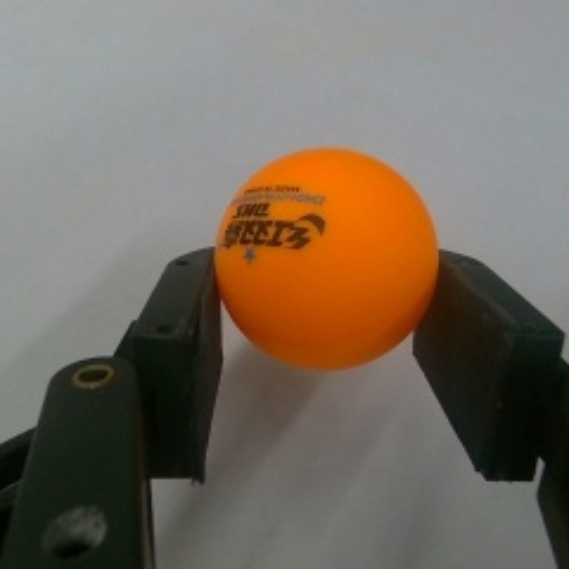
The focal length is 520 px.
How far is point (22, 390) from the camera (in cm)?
12.5
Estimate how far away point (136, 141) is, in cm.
16.4
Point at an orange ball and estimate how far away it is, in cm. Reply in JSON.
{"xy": [325, 238], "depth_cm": 6.9}
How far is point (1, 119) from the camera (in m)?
0.163
